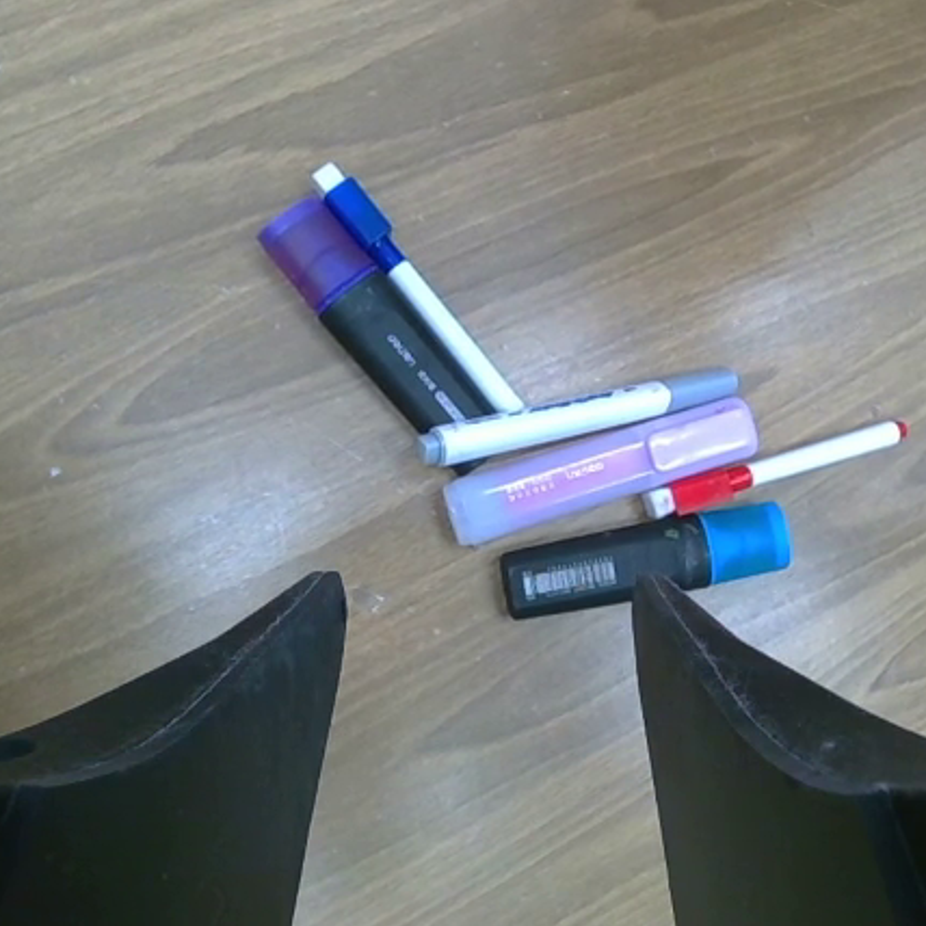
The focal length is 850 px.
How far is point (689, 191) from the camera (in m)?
0.329
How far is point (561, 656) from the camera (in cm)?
30.8
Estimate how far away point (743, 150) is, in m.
0.335
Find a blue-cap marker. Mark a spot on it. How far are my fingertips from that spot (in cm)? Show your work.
Where the fingertips would meet: pixel (486, 593), depth ≈ 14.9 cm
Blue-cap marker: pixel (355, 210), depth ≈ 28.8 cm
Ahead = object depth − fingertip depth = 28.8 − 14.9 = 13.9 cm
Right of the fingertips ≈ -5.0 cm
Down from the fingertips ≈ -11.2 cm
Straight-line distance = √(ahead² + right² + down²) = √(13.9² + (-5.0)² + (-11.2)²) = 18.5 cm
